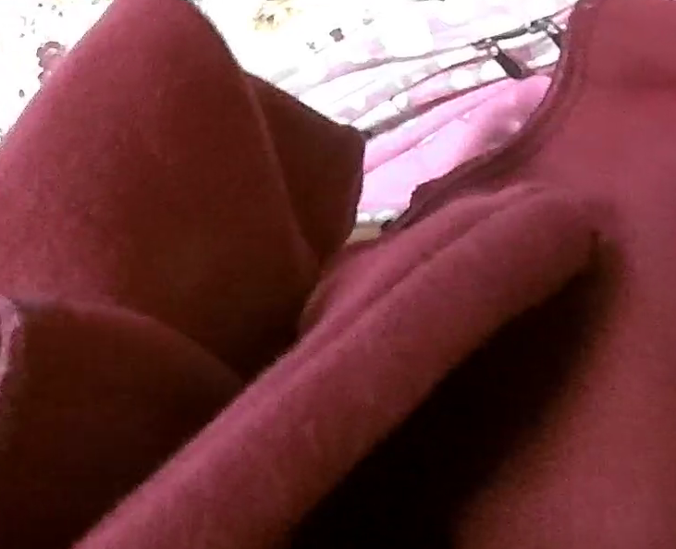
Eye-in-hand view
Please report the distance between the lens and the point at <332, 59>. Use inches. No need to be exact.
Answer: 9 in
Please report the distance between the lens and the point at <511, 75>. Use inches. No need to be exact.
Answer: 8 in
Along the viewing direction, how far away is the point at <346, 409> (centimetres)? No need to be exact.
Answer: 6 cm
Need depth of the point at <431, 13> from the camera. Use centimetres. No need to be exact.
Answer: 20 cm
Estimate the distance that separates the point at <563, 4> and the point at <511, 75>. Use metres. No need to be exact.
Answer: 0.04 m
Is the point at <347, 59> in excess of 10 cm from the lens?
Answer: yep
